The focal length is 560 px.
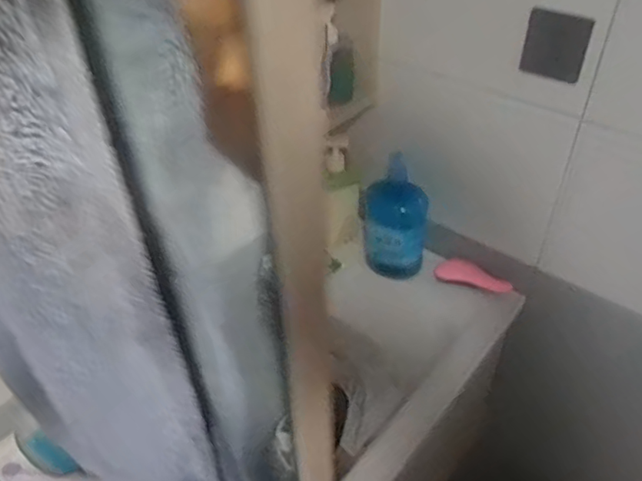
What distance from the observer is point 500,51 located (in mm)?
836

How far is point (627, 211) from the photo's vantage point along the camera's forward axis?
2.762 ft

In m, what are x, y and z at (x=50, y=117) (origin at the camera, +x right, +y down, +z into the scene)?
(-0.064, -0.029, 0.134)

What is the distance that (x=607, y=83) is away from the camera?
0.75 m

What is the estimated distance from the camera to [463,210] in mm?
1021

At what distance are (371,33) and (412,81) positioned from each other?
0.11m

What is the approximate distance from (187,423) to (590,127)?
0.77 m

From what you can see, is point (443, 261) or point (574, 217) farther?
point (443, 261)

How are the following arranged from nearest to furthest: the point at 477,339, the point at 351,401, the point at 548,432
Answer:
1. the point at 351,401
2. the point at 477,339
3. the point at 548,432

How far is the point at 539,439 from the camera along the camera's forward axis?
117.6 centimetres

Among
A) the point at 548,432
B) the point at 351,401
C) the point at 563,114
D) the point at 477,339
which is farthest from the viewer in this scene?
the point at 548,432

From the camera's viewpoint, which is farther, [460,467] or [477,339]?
[460,467]

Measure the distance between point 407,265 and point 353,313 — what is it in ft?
0.49

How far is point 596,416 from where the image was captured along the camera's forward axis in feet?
3.63

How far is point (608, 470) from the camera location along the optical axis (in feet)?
3.68

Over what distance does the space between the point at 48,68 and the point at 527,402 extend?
1.22 meters

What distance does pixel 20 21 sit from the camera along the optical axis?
0.394ft

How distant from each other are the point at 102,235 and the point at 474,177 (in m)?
0.89

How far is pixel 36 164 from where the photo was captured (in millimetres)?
138

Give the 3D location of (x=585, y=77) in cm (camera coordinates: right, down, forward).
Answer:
(36.4, -22.4, 76.4)

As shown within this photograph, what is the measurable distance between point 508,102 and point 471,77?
0.07 m

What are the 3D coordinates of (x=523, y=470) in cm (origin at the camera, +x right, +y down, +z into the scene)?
(43.8, 49.7, 120.0)

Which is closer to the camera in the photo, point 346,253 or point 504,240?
point 504,240
